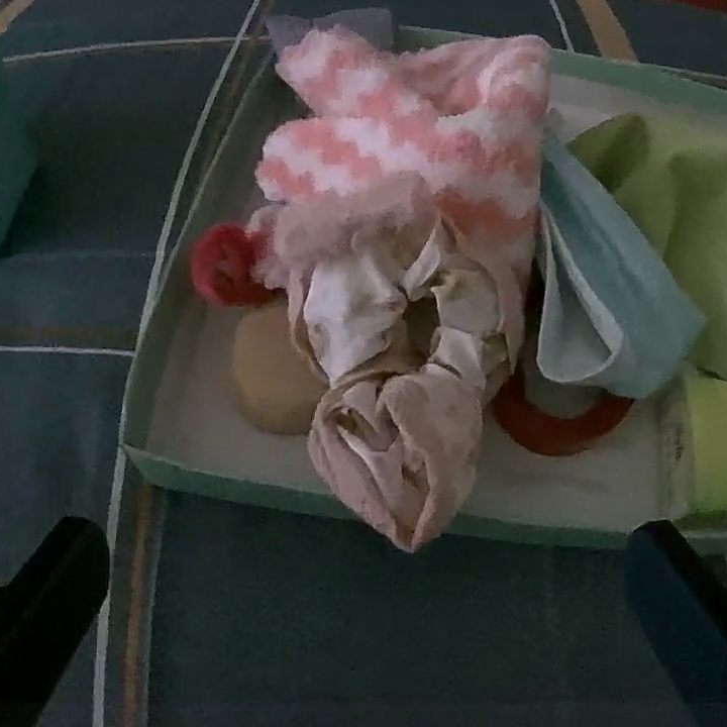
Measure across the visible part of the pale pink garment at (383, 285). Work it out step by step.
True size ≈ 8.2 cm
Opposite edges: (256, 273), (522, 299)
Size in the image = √((522 - 256)² + (299 - 273)²) = 267 px
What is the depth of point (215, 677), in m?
0.154
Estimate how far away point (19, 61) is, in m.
0.331
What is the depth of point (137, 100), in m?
0.299
